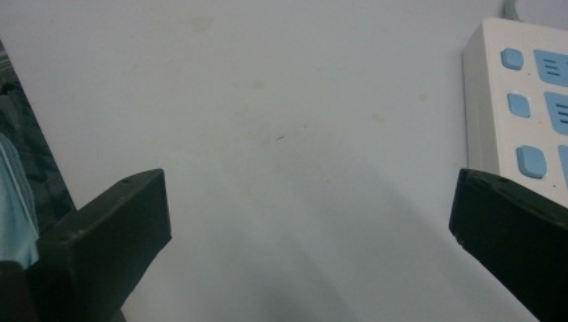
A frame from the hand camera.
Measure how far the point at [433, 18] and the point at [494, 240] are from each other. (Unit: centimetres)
26cm

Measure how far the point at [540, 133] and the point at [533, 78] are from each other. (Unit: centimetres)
5cm

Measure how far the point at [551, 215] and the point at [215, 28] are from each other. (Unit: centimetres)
25cm

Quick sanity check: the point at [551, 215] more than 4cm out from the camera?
Yes

